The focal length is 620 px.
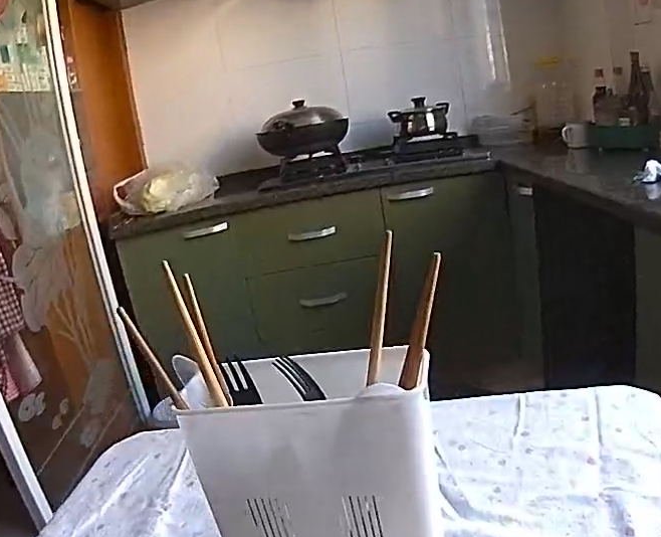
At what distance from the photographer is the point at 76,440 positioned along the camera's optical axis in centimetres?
149.8

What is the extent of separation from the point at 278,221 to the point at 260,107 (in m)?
0.690

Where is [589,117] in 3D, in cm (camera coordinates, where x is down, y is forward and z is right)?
(-60.5, 215.9, 95.3)

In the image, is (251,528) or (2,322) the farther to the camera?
(2,322)

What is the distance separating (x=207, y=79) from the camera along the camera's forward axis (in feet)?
7.880

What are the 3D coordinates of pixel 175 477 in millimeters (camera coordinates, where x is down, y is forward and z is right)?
(197, 565, -154)

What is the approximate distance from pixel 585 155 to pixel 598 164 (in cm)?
20.6

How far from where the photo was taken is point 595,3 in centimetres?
200.9

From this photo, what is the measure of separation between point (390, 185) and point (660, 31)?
1.035 meters

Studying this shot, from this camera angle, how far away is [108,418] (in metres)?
1.741

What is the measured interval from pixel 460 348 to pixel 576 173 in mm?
852

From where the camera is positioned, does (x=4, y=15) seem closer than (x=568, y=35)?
Yes

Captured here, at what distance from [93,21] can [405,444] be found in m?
2.286

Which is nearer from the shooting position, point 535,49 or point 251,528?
point 251,528

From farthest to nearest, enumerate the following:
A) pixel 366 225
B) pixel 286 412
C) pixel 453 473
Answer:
pixel 366 225, pixel 453 473, pixel 286 412

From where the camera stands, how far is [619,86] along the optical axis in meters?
1.877

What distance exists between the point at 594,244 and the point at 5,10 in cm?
161.4

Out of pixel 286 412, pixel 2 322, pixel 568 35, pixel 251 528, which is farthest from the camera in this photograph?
pixel 568 35

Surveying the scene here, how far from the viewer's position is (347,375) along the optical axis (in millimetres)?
371

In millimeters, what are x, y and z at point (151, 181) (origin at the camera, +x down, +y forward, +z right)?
(-306, 2022, -601)

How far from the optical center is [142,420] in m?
1.989

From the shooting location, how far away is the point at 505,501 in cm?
43.7

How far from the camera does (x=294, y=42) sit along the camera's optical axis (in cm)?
237.3
